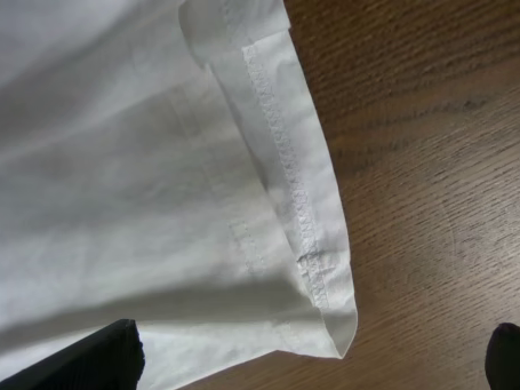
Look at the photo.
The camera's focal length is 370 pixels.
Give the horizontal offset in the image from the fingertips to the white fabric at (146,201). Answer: Left 7.0 centimeters
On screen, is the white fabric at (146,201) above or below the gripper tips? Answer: Above
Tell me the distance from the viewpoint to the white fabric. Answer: Roughly 15.4 centimeters
